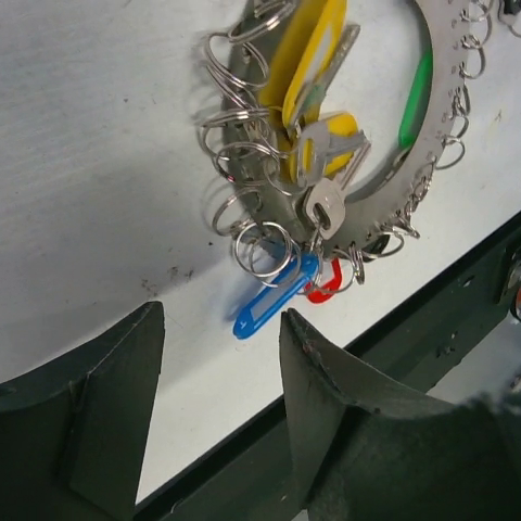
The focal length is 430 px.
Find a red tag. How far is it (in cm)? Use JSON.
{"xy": [332, 284], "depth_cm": 22.6}
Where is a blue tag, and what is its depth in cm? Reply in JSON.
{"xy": [271, 307], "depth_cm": 18.3}
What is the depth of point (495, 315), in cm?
44.8
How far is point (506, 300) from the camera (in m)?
0.440
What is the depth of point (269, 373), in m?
0.232
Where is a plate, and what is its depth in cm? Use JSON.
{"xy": [445, 76], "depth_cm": 20.1}
